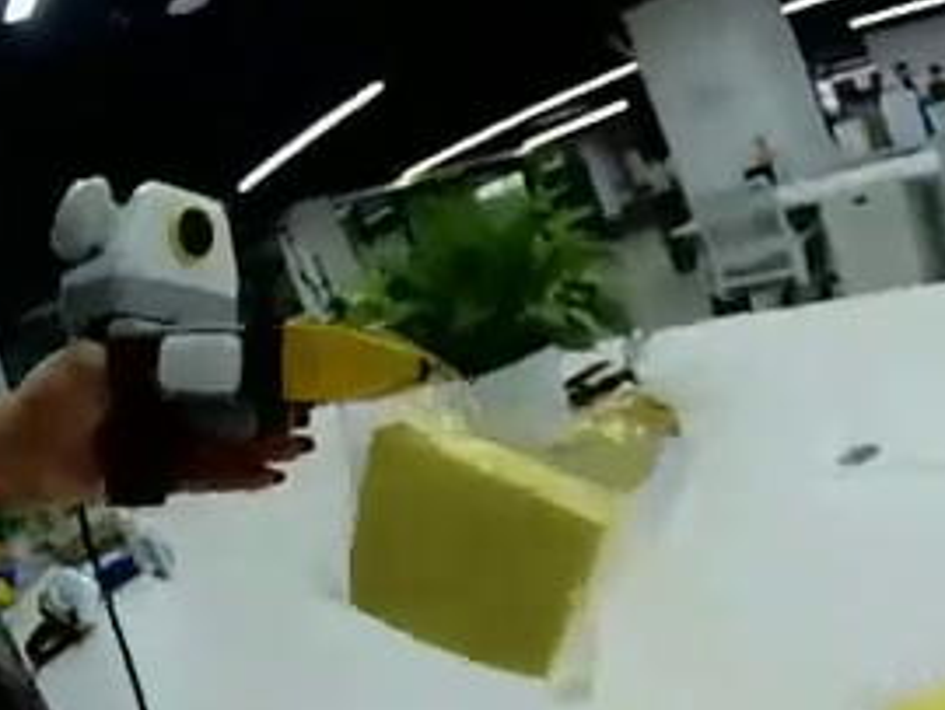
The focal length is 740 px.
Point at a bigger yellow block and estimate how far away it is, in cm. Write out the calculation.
Position in the image: (477, 543)
Opposite edges: (430, 642), (510, 447)
Size in the image = √((510 − 430)² + (642 − 447)²) = 211 px
Actual size ≈ 7.3 cm
Distance = focal length × actual size / size in the image = 740 × 7.3 / 211 = 25.6 cm
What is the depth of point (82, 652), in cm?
82.2
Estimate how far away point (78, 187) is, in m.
0.260
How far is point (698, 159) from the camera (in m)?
5.202
